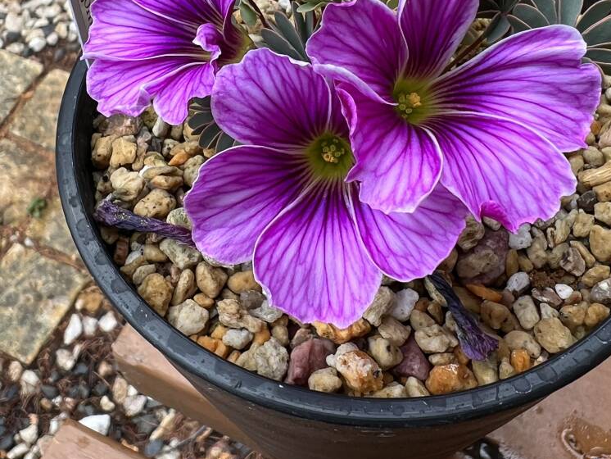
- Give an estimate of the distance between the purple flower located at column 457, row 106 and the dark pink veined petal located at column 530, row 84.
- 0.5 inches.
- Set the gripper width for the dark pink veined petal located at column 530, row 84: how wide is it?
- 0.9 inches.
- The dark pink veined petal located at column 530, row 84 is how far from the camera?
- 6.1 inches.
